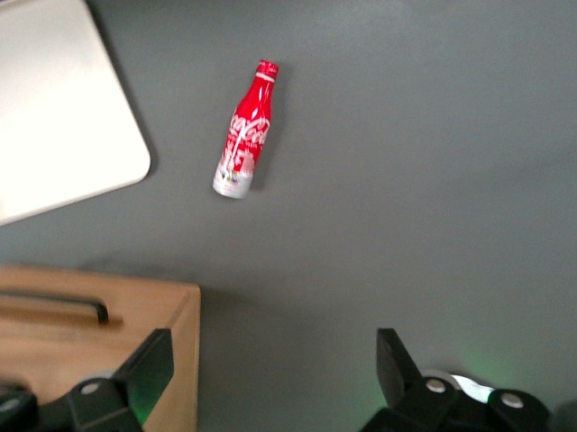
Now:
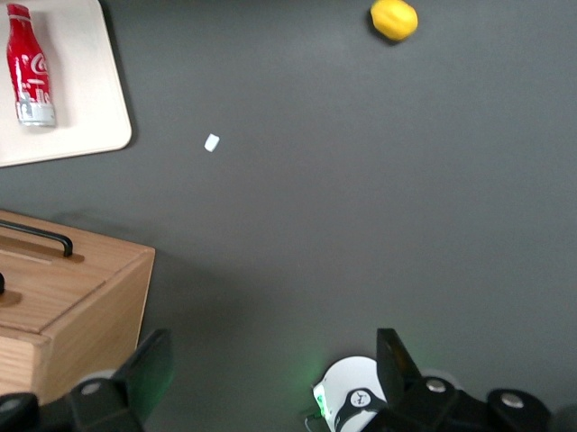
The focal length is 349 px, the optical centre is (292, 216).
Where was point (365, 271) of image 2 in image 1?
[447, 279]
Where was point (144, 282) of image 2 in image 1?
[193, 325]
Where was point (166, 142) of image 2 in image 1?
[192, 163]
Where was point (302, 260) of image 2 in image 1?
[371, 277]
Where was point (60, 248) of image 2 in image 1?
[94, 316]
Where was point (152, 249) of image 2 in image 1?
[196, 287]
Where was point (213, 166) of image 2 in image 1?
[251, 183]
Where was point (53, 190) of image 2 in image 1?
[73, 236]
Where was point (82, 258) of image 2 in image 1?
[120, 322]
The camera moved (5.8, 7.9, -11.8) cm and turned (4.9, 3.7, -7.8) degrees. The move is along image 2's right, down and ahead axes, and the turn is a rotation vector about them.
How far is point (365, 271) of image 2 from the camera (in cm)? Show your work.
Same point in image 1: (447, 279)
Lens distortion: small
Corrected for the turn = (447, 279) rotated by (-4.9, -3.7, 7.8) degrees = (412, 327)
Parallax in y = 327 - 271 = 56 px
Pixels from centre = 327 - 216 = 111 px
Depth = (focal length * move down - pixels from centre * move ahead) / parallax = (349 * 7.9 - 111 * (-11.8)) / 56 = (2757.1 - (-1309.8)) / 56 = 4066.9 / 56 = 72.6 cm
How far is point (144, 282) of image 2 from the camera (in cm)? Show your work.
Same point in image 1: (193, 325)
Lens distortion: small
Corrected for the turn = (193, 325) rotated by (-4.9, -3.7, 7.8) degrees = (148, 345)
Parallax in y = 345 - 282 = 63 px
Pixels from centre = 345 - 216 = 129 px
Depth = (focal length * move down - pixels from centre * move ahead) / parallax = (349 * 7.9 - 129 * (-11.8)) / 63 = (2757.1 - (-1522.2)) / 63 = 4279.3 / 63 = 67.9 cm
